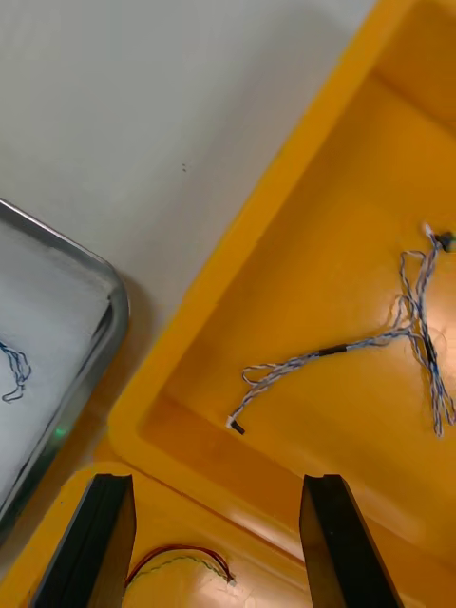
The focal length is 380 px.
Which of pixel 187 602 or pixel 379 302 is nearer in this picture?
pixel 379 302

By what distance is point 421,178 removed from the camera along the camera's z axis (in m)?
0.263

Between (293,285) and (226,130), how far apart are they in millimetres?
116

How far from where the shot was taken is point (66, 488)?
211 millimetres

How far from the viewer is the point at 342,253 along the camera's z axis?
26.7 cm

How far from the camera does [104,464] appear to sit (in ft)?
0.691

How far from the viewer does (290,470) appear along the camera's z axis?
284 millimetres

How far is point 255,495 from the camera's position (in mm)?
231

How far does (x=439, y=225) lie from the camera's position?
266 millimetres

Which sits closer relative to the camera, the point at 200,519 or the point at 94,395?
the point at 200,519

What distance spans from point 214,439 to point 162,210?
0.165 metres

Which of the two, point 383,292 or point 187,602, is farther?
point 187,602

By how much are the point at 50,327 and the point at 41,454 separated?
84 mm

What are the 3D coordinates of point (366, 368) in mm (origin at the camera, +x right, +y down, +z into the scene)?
(108, 48, 276)

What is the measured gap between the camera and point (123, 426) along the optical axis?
0.208 meters

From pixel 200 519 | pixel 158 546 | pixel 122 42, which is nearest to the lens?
pixel 200 519

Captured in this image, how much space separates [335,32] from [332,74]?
9.2 centimetres

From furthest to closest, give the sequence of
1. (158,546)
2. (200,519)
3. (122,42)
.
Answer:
(158,546)
(122,42)
(200,519)

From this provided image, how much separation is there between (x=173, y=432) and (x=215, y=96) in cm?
22.4

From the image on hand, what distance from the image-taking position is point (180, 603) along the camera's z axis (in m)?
0.293

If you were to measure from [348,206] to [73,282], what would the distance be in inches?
7.85

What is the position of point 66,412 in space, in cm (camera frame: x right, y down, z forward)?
(-10.0, 7.1, 24.1)

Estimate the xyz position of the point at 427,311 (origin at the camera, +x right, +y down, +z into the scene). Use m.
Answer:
(0.151, 0.005, 0.272)
